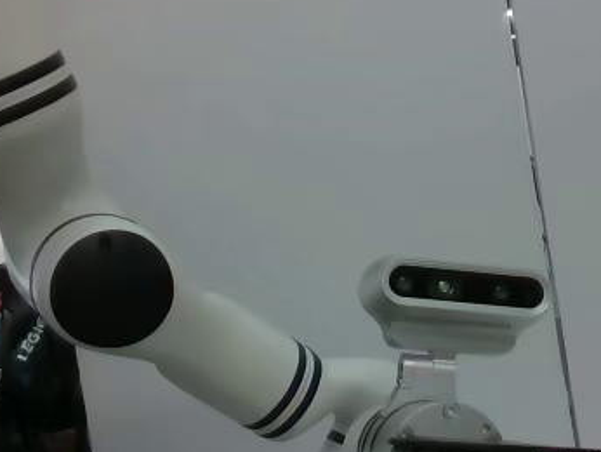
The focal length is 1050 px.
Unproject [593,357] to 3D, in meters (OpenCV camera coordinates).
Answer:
(0.238, 0.107, 0.840)

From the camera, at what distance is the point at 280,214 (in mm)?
865

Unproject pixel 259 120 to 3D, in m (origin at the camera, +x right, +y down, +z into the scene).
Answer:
(-0.033, -0.085, 0.863)

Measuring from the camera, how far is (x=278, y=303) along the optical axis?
0.868m

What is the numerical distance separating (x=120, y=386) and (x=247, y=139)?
228 mm

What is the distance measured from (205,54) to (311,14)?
0.092m

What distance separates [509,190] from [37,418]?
266.8 cm

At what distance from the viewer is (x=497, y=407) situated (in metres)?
0.852

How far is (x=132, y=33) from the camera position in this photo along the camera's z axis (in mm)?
872

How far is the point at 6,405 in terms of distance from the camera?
326.6 centimetres

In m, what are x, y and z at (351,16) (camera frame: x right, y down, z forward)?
(0.041, -0.169, 0.850)

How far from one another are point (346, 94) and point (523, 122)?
0.476 ft

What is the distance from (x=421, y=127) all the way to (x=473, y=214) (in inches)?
3.24

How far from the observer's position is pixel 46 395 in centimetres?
325.4

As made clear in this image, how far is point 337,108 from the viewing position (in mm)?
855

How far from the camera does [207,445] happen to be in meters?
0.878

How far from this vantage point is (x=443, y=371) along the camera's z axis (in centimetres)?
56.2

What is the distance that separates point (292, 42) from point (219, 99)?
7.5 cm
